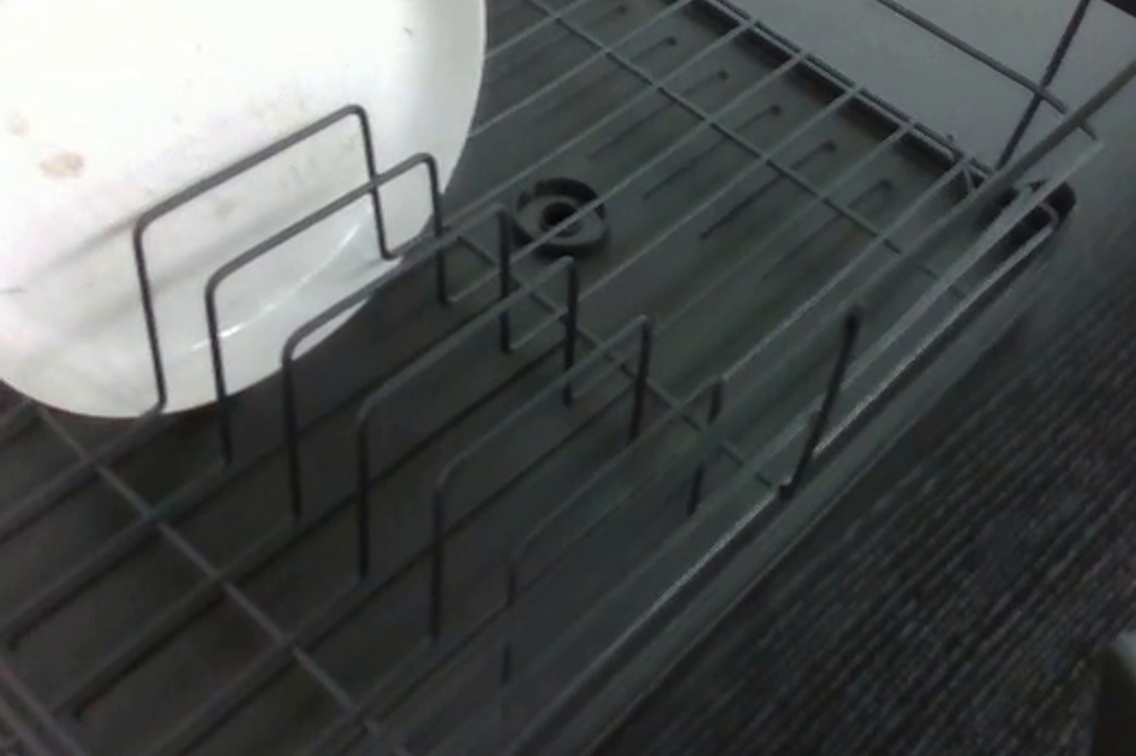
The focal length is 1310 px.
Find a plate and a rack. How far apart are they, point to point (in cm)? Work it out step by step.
Plate: pixel (202, 7), depth ~ 40.0 cm
Rack: pixel (328, 615), depth ~ 42.5 cm
Offset across the image ~ 19.0 cm
Depth offset = 42.5 - 40.0 = 2.5 cm
Straight-line distance = sqrt(offset across the image**2 + depth offset**2) = sqrt(19.0**2 + 2.5**2) = 19.2 cm
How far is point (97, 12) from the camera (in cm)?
37.5
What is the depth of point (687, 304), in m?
0.529
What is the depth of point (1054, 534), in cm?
49.2
